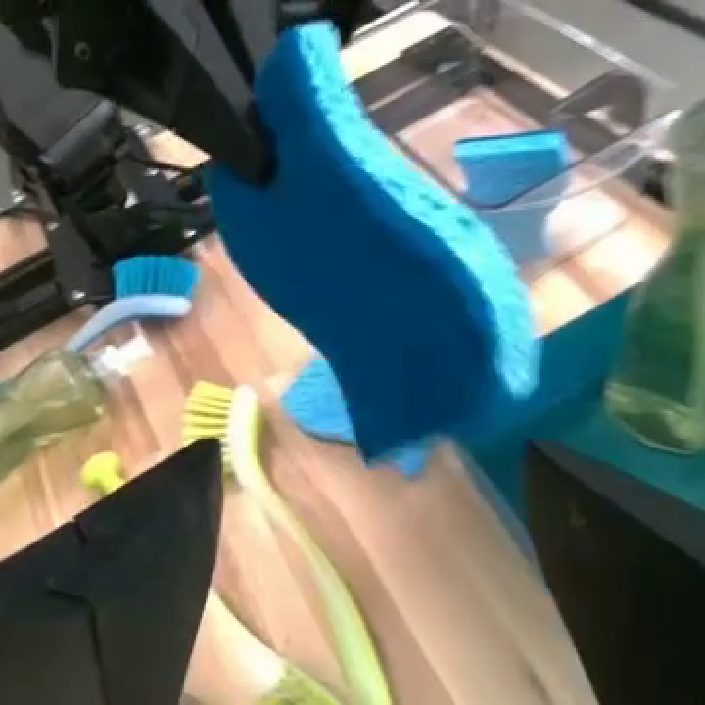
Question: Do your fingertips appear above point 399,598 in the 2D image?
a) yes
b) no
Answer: a

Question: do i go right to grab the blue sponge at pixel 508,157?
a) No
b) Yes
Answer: b

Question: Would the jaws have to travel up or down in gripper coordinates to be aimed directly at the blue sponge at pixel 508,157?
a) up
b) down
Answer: a

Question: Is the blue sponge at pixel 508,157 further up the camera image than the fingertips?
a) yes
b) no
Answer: a

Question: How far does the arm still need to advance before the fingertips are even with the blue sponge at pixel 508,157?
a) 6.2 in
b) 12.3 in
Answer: b

